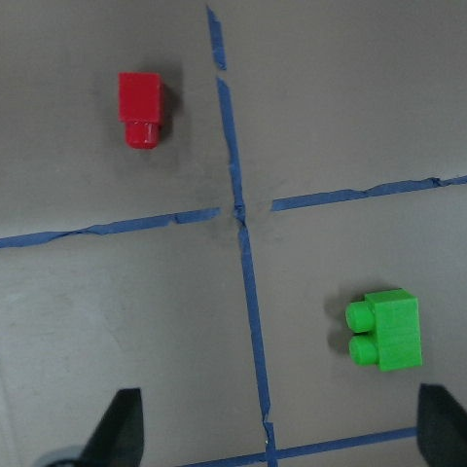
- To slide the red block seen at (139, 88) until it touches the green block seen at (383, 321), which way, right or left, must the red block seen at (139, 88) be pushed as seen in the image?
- Right
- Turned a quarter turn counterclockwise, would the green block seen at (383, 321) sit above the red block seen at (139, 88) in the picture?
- Yes
